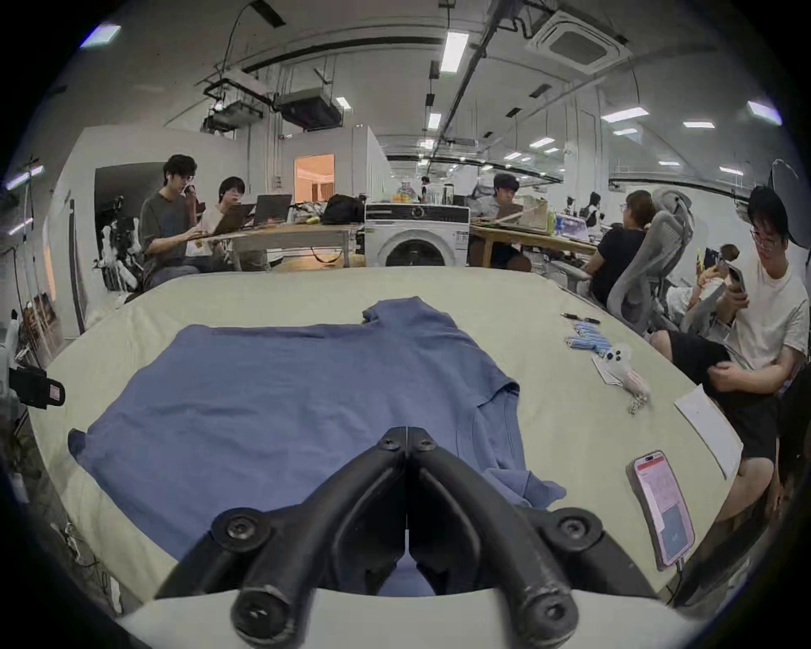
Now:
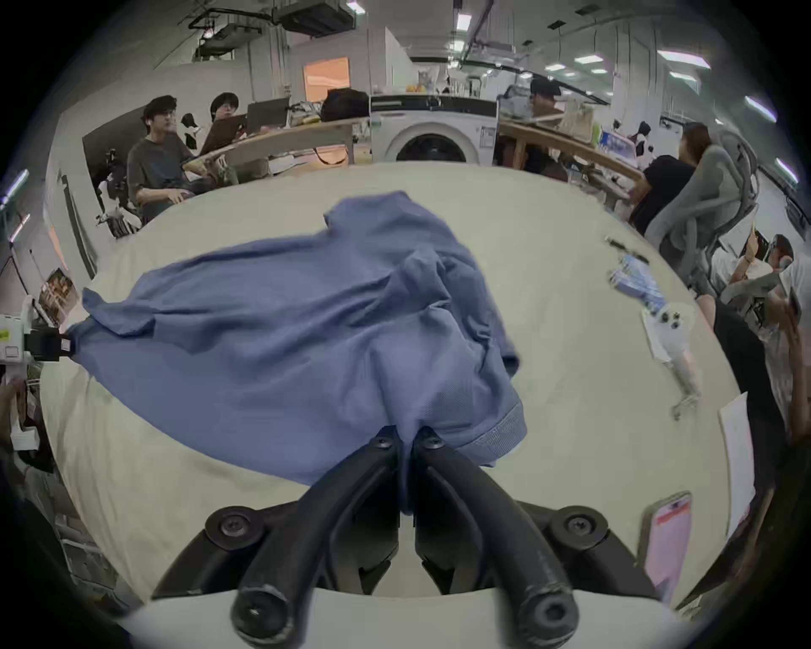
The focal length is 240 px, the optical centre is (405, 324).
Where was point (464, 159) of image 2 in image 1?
[442, 259]
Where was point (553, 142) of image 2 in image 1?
[515, 237]
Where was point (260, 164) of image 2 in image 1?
[261, 253]
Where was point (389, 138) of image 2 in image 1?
[381, 243]
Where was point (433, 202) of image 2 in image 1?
[433, 303]
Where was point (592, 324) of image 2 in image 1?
[555, 371]
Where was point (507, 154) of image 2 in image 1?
[474, 247]
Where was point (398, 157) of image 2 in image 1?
[388, 260]
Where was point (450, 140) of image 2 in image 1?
[431, 244]
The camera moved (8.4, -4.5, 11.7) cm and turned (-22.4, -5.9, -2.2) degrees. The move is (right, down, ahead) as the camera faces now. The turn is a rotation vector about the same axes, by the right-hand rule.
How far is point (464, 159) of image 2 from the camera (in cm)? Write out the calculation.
Same point in image 1: (442, 259)
Lens distortion: too large to triangulate
Depth ≈ 96.0 cm
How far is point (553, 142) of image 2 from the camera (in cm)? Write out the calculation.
Same point in image 1: (515, 237)
Lens distortion: too large to triangulate
Depth ≈ 74.9 cm
